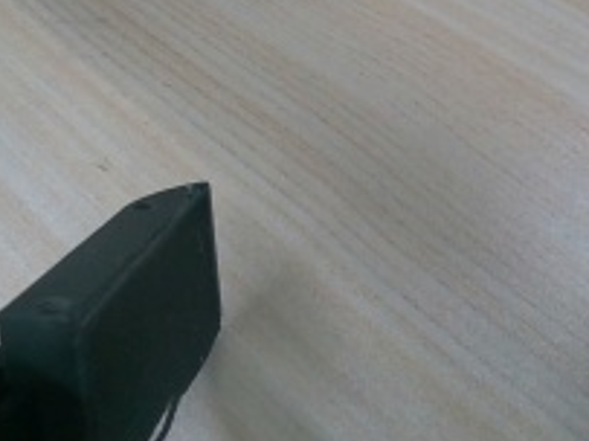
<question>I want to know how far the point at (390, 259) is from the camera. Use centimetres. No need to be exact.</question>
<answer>roughly 11 centimetres</answer>
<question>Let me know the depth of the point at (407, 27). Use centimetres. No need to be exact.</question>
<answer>roughly 13 centimetres</answer>
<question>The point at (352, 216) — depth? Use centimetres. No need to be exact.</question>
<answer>roughly 11 centimetres</answer>
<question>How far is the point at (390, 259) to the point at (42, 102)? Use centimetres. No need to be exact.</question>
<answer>roughly 8 centimetres</answer>
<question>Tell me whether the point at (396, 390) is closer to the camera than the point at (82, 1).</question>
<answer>yes</answer>
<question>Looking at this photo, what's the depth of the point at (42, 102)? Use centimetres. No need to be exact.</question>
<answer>roughly 14 centimetres</answer>
